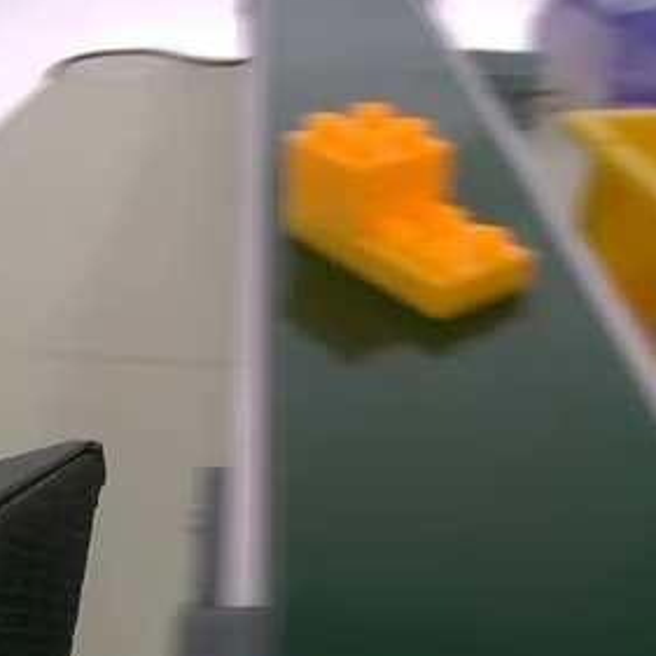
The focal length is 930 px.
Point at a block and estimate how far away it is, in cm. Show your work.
Position in the image: (370, 169)
Edges: (288, 138), (530, 279)
Span in the image = sqrt((530 - 288)^2 + (279 - 138)^2) = 280 px
True span ≈ 7.2 cm
Depth = focal length * true span / span in the image = 930 * 7.2 / 280 = 23.9 cm
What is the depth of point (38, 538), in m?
0.083
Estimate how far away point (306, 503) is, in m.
0.161
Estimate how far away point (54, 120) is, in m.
0.552
